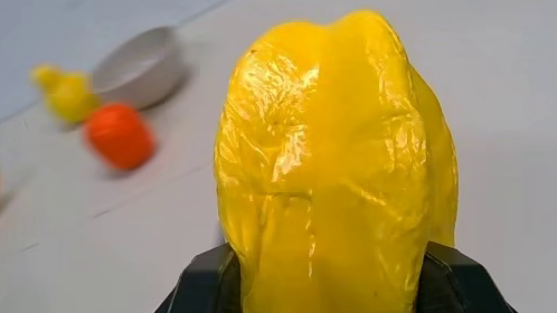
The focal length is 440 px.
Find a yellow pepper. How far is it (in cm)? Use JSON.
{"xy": [336, 197], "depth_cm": 8.2}
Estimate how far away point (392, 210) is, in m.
0.078
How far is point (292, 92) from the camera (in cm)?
9.4
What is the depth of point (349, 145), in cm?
8.5
